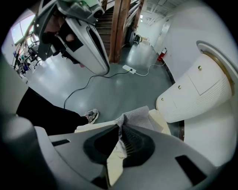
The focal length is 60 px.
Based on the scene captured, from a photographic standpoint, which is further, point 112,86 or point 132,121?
point 112,86

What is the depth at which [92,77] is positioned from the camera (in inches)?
28.30

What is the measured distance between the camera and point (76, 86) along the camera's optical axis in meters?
0.613

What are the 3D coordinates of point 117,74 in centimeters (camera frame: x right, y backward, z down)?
(-2.8, -80.8, -31.7)

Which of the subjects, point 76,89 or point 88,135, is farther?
point 76,89

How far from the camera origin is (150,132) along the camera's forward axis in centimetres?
6.2

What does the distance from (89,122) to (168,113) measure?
0.755 m

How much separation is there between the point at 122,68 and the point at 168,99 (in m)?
0.804

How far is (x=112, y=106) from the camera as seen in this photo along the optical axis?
0.571m

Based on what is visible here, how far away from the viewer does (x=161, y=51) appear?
4.011ft

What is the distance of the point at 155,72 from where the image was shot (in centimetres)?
101.8

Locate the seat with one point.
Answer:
[160,122]

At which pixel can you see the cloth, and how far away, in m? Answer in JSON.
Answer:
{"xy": [136, 116], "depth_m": 0.125}

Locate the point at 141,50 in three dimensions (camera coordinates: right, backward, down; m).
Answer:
(0.827, -1.712, -1.767)

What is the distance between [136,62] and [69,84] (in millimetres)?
1303

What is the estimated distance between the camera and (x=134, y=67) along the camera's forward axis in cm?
97.2

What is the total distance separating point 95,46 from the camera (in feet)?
0.208

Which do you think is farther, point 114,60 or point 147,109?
point 114,60

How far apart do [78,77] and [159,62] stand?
217.7 cm
